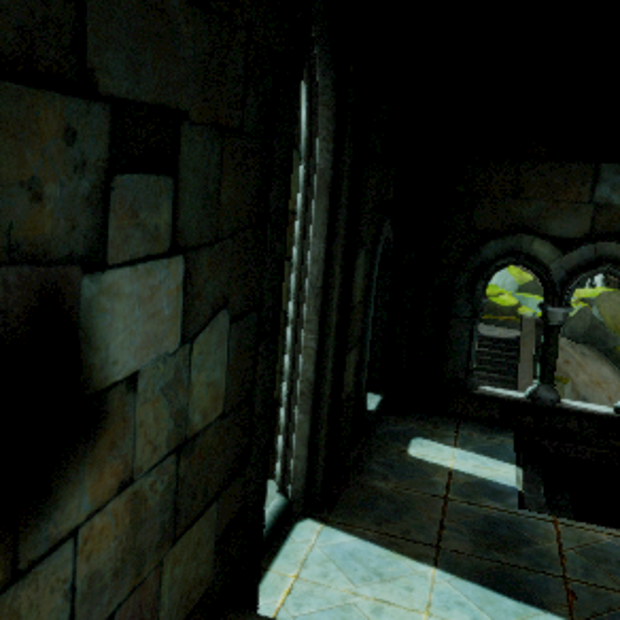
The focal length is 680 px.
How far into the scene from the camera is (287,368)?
235 inches

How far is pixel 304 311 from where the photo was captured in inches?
226

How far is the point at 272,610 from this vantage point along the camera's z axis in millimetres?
4723

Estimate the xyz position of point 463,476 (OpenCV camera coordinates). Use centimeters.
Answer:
(151, 167, 724)

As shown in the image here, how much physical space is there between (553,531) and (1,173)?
234 inches

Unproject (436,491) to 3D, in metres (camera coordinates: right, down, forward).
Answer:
(1.16, 1.72, 6.83)

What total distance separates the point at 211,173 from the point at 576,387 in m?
27.5

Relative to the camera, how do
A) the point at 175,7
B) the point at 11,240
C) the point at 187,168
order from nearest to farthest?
1. the point at 11,240
2. the point at 175,7
3. the point at 187,168

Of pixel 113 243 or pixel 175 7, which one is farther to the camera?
pixel 175 7

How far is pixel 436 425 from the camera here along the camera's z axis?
8.63 m

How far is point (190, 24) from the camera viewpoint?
249cm

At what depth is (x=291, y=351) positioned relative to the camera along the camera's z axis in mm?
5919

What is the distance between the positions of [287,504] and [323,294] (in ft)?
6.07

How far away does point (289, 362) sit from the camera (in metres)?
5.94

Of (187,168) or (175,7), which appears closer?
(175,7)

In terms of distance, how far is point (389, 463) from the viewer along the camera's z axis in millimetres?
7345

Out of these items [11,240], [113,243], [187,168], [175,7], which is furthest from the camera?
[187,168]

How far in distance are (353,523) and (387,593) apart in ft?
3.19

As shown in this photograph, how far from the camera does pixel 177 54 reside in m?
2.42

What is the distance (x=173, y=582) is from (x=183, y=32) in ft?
7.72

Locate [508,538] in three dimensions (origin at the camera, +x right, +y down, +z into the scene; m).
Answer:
(1.63, 1.91, 6.10)

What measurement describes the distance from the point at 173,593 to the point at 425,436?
5498 mm

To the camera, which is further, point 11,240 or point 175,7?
point 175,7
